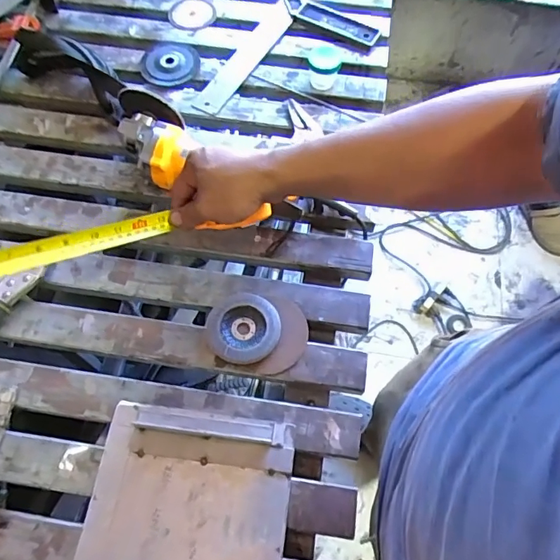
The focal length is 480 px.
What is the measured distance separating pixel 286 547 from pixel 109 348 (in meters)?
0.29

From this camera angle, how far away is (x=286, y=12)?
823 millimetres

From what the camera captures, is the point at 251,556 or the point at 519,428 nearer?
the point at 519,428

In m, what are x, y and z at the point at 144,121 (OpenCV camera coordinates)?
(-0.178, -0.208, 0.627)

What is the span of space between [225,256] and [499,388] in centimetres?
40.5

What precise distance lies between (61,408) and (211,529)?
0.691ft

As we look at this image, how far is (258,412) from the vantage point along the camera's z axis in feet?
1.76

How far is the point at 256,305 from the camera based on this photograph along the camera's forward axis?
22.92 inches

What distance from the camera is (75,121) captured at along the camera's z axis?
2.346ft

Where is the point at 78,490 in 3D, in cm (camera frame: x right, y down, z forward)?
(-21.1, 22.0, 49.9)

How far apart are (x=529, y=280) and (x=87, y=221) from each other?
143.2 centimetres

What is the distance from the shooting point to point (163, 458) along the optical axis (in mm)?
508

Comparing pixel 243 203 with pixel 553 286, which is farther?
pixel 553 286

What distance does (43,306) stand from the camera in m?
0.58

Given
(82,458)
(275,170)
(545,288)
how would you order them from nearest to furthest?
(275,170), (82,458), (545,288)

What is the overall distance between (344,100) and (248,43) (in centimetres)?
21.2

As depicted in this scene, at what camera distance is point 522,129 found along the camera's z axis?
1.190 ft

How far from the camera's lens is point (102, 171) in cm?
67.3

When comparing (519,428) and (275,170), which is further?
(275,170)

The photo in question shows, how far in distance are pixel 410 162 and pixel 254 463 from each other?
34.2 centimetres

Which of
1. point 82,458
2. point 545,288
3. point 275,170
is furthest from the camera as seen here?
point 545,288

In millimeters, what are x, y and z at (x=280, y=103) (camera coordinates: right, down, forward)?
(1, -273, 738)

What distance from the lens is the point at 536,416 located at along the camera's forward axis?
0.27 metres
